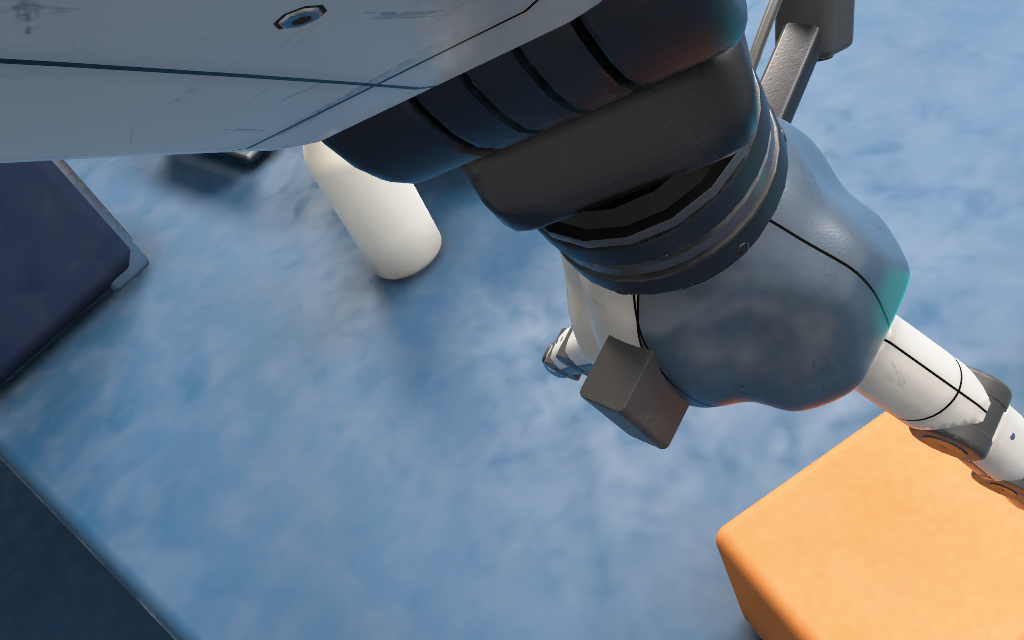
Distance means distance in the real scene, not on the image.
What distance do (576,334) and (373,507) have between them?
38.9 cm

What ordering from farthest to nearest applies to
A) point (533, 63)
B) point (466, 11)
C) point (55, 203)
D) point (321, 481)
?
point (55, 203) → point (321, 481) → point (533, 63) → point (466, 11)

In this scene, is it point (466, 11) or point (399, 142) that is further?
point (399, 142)

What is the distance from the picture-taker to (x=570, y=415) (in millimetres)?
610

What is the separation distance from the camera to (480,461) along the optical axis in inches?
24.01

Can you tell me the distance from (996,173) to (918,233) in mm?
75

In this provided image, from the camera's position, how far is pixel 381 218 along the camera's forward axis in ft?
2.375

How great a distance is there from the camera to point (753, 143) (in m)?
0.184

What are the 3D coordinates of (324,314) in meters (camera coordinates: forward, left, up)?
(0.779, 0.164, 0.005)

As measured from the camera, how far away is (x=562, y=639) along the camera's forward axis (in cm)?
50.4

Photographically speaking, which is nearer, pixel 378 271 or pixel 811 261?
pixel 811 261

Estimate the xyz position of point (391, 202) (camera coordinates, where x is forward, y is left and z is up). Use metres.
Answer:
(0.720, 0.098, 0.095)

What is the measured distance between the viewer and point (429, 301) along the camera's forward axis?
0.742 metres

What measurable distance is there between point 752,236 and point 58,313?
0.845 metres

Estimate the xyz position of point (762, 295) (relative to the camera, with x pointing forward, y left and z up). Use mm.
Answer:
(209, -59, 6)

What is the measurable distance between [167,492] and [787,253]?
61.2 cm

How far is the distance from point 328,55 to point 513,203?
10.8cm

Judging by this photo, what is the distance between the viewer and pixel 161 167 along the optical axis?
108.5cm

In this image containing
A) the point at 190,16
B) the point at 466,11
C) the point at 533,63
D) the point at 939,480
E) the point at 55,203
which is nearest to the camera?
the point at 190,16

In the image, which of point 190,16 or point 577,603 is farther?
point 577,603

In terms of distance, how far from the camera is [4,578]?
179.1 centimetres

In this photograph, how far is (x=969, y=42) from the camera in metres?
0.726

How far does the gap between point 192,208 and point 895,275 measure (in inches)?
35.34
